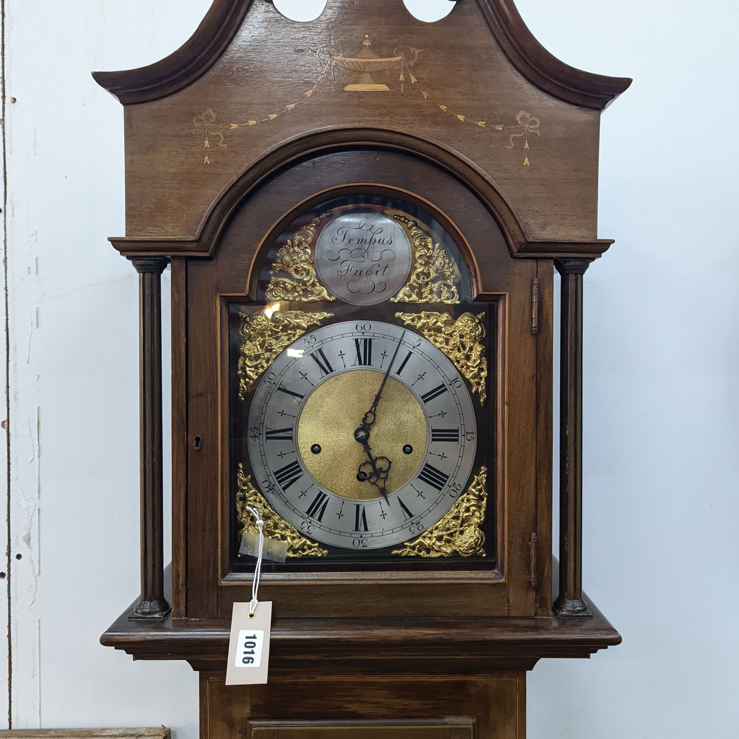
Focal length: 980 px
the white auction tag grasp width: 3.8 cm.
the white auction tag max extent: 8.1 cm.
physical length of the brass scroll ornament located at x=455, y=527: 9.0 cm.
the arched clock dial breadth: 22.4 cm.
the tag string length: 10.4 cm.
